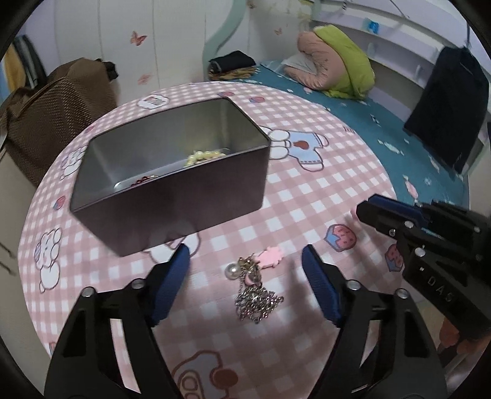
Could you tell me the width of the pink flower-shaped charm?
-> 1.5 centimeters
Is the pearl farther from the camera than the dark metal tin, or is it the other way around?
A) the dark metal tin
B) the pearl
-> B
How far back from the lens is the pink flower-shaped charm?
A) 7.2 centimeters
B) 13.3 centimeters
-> B
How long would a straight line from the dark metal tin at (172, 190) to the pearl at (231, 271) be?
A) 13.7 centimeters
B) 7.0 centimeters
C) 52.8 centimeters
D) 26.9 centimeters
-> B
